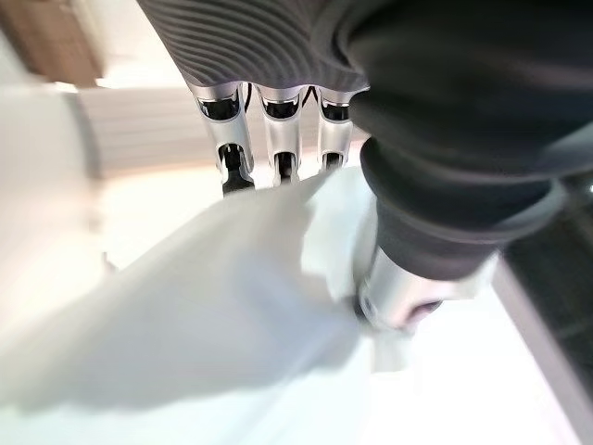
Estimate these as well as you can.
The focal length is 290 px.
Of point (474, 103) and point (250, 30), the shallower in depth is point (474, 103).
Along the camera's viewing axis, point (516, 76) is 73 mm out.
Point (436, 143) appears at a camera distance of 72 mm.
